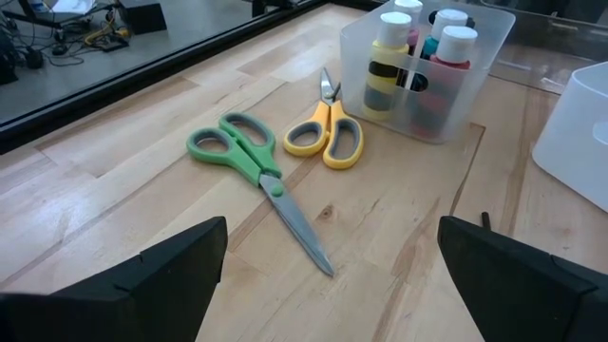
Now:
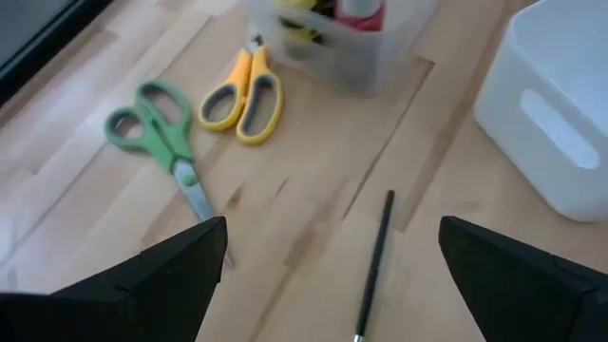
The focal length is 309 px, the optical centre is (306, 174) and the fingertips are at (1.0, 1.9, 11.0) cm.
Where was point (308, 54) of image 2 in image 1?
[387, 101]
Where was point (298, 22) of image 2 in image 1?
[393, 64]
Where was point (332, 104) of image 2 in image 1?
[406, 146]
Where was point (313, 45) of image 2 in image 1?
[396, 89]
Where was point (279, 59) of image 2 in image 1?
[354, 111]
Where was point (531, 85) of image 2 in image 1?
[604, 115]
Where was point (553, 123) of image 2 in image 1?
out of view
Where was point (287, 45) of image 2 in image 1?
[368, 93]
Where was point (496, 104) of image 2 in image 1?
[562, 143]
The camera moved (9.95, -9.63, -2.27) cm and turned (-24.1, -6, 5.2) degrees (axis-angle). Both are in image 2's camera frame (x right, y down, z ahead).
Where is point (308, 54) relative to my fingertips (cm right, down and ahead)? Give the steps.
Same point in image 1: (387, 101)
Lens distortion: small
With the camera's turn undone = (387, 101) rotated by (24.1, 6, -5.2) degrees = (431, -81)
Disparity in y = -81 − 54 = -135 px
Pixels from centre = -81 − 174 = -255 px
Depth = (focal length × move down − pixels from centre × move ahead) ÷ disparity = (309 × (-9.63) − (-255) × (-2.27)) ÷ (-135) = (-2975.67 − 578.85) ÷ (-135) = -3554.52 ÷ (-135) = 26.3 cm
Right of the camera = (x − centre x) × depth ÷ focal length = (308 − 306) × 26.3 ÷ 309 = 0.2 cm
Down from the camera = (y − centre y) × depth ÷ focal length = (54 − 174) × 26.3 ÷ 309 = -10.2 cm
From the fingertips = (right, down, depth) − fingertips = (0.2, -10.2, 26.3) − (1.0, 1.9, 11.0) = (-0.8, -12.1, 15.3) cm
Is that point where the fingertips would close? no
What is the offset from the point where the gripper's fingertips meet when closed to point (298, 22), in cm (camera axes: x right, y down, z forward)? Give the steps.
Same point in image 1: (393, 64)
Lens distortion: small
With the camera's turn undone = (393, 64) rotated by (24.1, 6, -5.2) degrees = (442, -145)
Disparity in y = -145 − 22 = -167 px
Pixels from centre = -145 − 174 = -319 px
Depth = (focal length × move down − pixels from centre × move ahead) ÷ disparity = (309 × (-9.63) − (-319) × (-2.27)) ÷ (-167) = (-2975.67 − 724.13) ÷ (-167) = -3699.8 ÷ (-167) = 22.2 cm
Right of the camera = (x − centre x) × depth ÷ focal length = (298 − 306) × 22.2 ÷ 309 = -0.6 cm
Down from the camera = (y − centre y) × depth ÷ focal length = (22 − 174) × 22.2 ÷ 309 = -10.9 cm
From the fingertips = (right, down, depth) − fingertips = (-0.6, -10.9, 22.2) − (1.0, 1.9, 11.0) = (-1.6, -12.8, 11.2) cm
Is that point where the fingertips would close? no
